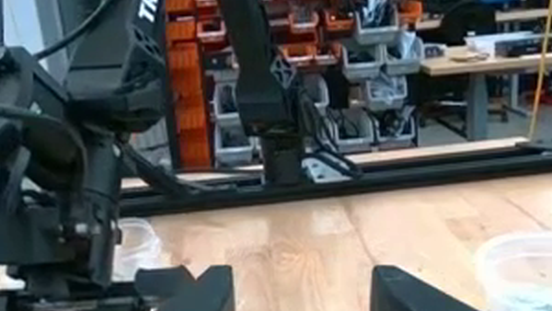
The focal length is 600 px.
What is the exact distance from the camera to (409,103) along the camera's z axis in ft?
7.54

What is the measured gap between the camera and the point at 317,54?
2.20 m

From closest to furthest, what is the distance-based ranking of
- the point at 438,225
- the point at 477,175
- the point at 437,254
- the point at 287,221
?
the point at 437,254
the point at 438,225
the point at 287,221
the point at 477,175

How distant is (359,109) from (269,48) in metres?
1.67

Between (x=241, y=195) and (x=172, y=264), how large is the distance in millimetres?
165

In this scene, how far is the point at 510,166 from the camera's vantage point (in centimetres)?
75.0

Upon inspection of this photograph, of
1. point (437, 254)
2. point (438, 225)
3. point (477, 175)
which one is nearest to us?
point (437, 254)

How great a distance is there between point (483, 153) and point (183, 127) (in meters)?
1.94

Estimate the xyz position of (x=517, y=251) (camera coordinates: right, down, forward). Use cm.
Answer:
(18.0, 7.2, 45.2)

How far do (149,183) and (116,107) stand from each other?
0.32 metres

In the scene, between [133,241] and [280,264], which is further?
[133,241]

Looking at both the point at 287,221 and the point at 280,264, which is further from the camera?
the point at 287,221

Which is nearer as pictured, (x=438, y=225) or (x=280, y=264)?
(x=280, y=264)

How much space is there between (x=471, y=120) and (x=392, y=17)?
0.68 meters

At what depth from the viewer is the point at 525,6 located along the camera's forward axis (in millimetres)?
3700

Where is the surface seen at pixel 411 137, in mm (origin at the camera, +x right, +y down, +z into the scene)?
(518, -68, 2337)

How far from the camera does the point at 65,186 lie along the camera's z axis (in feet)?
1.26

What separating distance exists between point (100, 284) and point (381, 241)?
31.1 cm

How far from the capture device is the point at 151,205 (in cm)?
73.1

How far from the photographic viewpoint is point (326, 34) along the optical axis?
2.19 m

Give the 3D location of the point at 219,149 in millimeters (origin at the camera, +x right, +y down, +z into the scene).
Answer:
(-229, -20, 2393)

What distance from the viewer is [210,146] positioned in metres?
2.54

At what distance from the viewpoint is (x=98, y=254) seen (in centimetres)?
37.6
